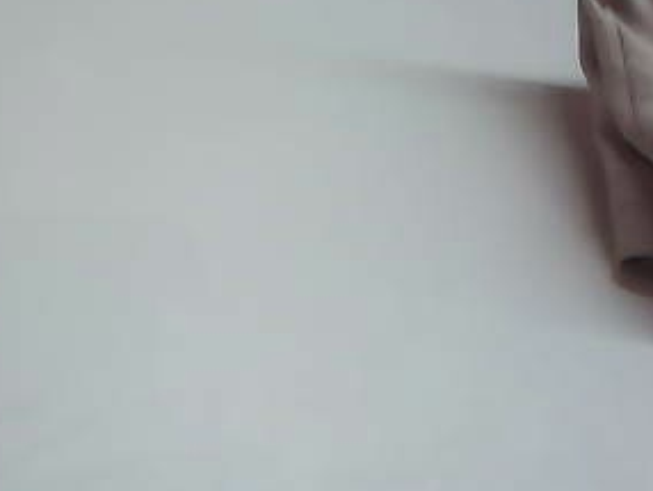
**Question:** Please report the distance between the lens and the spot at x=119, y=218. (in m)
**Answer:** 0.33 meters, roughly.

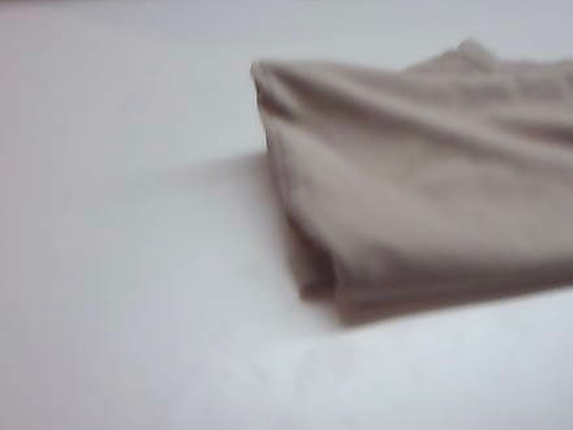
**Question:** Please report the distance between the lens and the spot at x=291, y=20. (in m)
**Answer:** 0.57 meters, roughly.

